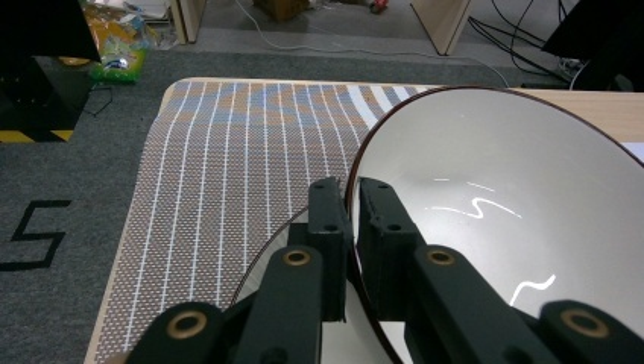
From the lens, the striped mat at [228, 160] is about 212 mm away.
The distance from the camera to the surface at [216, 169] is 207 mm.
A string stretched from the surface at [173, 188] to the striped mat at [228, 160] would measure 37 mm.
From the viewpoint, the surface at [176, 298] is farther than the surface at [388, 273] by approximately 87 mm.
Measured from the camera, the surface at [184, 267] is 167 mm away.
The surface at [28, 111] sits 1059 mm from the camera.
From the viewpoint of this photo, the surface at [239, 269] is 169 mm away.
